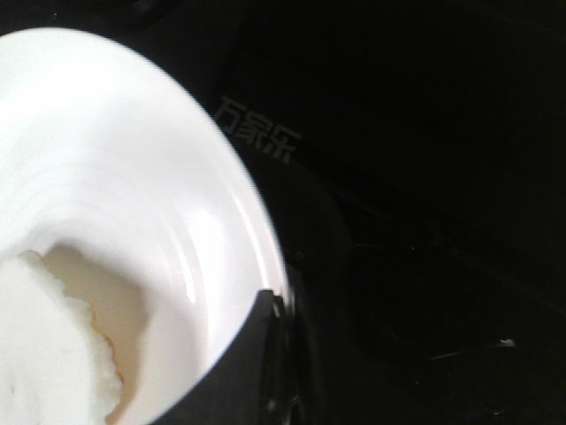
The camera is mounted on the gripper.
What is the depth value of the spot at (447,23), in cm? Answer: About 18.3 centimetres
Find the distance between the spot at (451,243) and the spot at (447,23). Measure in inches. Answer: About 3.6 inches
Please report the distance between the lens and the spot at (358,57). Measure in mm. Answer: About 194 millimetres
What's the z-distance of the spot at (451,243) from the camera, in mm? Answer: About 180 millimetres
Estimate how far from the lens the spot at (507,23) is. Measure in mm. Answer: About 178 millimetres
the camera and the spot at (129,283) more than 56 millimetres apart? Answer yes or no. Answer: Yes
